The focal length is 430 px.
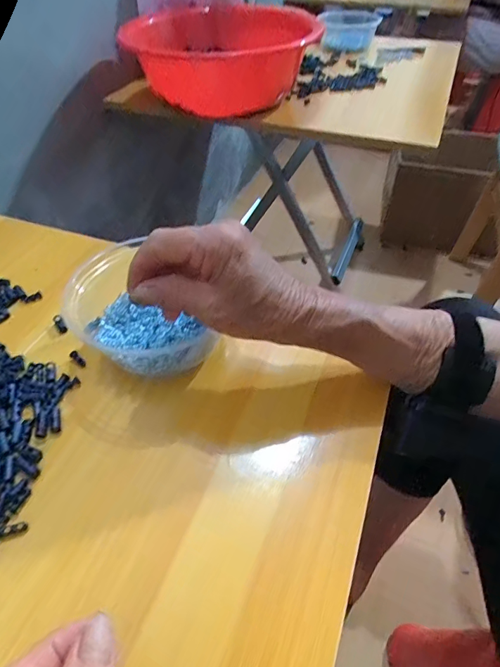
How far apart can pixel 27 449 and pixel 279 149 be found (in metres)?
0.757

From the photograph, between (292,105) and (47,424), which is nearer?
(47,424)

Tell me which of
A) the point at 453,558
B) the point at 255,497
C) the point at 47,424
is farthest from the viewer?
the point at 453,558

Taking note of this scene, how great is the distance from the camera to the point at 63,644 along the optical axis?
175mm

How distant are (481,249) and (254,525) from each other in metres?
1.199

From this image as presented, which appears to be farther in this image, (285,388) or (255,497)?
(285,388)

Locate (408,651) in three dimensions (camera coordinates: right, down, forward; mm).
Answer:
(218, 436, 596)

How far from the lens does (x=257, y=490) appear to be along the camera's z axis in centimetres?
27.8

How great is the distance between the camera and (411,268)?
4.227 feet

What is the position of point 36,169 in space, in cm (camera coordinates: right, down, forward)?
(-40.0, -30.7, 78.4)

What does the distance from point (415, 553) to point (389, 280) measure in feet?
2.309

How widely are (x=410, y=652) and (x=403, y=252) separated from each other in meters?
0.997

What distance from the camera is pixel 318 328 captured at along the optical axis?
0.282m

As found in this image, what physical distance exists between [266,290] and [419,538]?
2.157 feet

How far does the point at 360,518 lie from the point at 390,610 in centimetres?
53.8

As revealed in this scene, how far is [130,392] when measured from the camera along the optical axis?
0.333 meters

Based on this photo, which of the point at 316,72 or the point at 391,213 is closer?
the point at 316,72

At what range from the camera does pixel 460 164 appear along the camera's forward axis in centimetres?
108.3

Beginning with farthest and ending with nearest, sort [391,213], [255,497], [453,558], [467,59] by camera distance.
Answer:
[467,59], [391,213], [453,558], [255,497]

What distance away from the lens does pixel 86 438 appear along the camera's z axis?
0.311m

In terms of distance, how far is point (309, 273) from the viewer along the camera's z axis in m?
1.273

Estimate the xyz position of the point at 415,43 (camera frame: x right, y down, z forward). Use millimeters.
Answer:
(374, -654, 948)

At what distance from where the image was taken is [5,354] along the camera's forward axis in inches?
14.10
